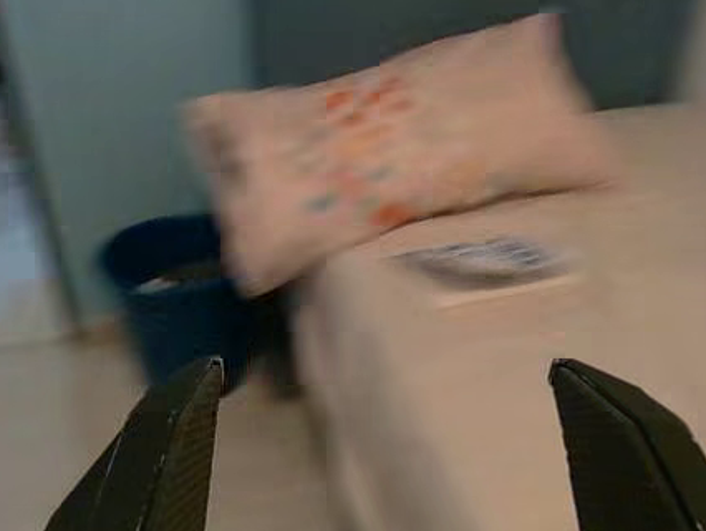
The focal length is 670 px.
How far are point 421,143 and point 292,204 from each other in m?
0.212

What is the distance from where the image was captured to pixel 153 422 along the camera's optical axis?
0.086 metres

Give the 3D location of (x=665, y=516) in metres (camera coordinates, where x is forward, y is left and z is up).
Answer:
(0.077, -0.036, -0.029)

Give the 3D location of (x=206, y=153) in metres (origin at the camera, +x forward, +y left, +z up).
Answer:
(1.078, 0.236, 0.178)

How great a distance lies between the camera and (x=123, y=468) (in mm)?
78

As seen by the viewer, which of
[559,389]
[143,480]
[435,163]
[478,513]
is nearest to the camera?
[143,480]

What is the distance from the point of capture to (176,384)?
0.317 feet

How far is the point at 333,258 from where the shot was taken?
91.1cm

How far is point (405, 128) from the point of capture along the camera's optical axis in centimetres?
99.1

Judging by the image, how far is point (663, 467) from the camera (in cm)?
8.1

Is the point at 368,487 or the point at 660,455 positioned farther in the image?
the point at 368,487

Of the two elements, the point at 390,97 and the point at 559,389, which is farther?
the point at 390,97

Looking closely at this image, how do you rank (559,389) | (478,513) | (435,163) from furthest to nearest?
(435,163) → (478,513) → (559,389)

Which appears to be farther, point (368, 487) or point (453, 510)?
point (368, 487)

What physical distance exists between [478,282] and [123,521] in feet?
2.539

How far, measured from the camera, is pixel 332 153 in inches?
37.42

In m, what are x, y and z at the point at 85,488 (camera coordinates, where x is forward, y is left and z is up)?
(0.076, 0.031, -0.026)

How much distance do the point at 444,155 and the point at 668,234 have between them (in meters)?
0.322

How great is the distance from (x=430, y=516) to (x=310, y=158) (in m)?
0.529

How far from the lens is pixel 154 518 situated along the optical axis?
7.4cm

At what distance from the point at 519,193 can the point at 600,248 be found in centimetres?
17.7

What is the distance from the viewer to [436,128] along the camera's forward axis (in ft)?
3.284
